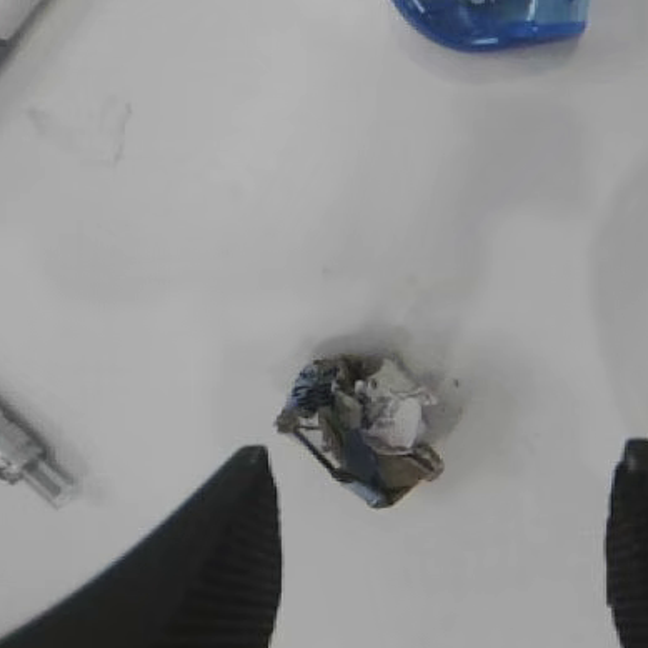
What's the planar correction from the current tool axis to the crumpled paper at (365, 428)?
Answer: left 1.6 cm, then down 2.9 cm
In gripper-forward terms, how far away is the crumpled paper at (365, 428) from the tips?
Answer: 5.4 cm
